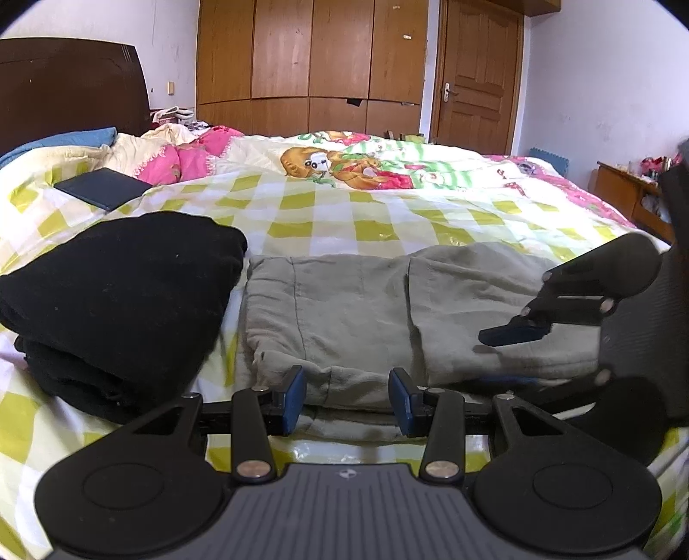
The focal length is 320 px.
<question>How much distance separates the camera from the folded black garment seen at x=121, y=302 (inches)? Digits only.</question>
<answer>7.5</answer>
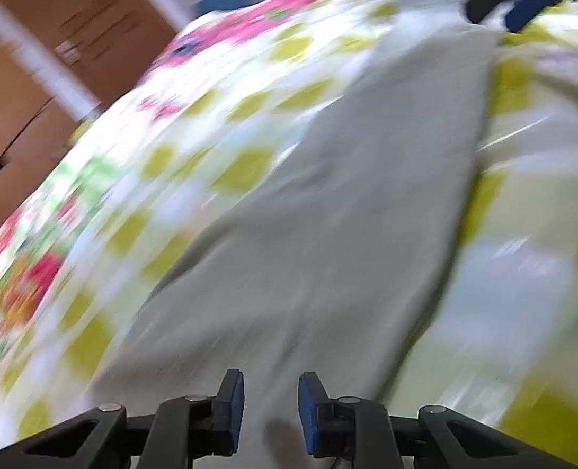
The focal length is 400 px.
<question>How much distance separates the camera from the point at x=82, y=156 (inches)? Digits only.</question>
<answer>36.2</answer>
